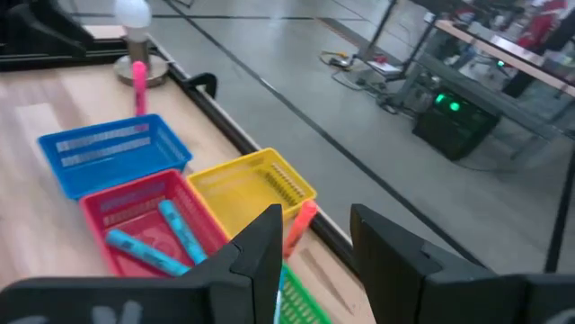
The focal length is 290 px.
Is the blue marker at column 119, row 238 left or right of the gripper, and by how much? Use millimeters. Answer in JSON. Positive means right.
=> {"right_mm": -206}
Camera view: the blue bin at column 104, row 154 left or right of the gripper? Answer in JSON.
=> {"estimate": "left"}
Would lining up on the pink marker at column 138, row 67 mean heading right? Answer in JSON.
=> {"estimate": false}
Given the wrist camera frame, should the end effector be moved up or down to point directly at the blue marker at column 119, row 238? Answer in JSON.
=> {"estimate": "down"}
